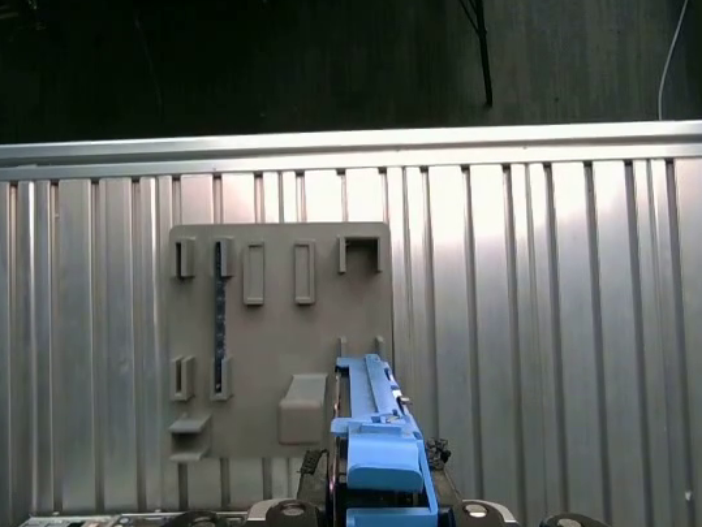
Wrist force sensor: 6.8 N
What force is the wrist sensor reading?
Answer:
The wrist force sensor reads 6.8 N.
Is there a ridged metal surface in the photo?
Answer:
Yes, there is.
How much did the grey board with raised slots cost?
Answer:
I can't tell its cost from the photo.
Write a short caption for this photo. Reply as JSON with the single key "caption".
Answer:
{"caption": "A blue gripper part in front of a grey slotted board on ridged metal"}
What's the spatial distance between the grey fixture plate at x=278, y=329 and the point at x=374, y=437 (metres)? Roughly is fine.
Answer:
0.35 metres
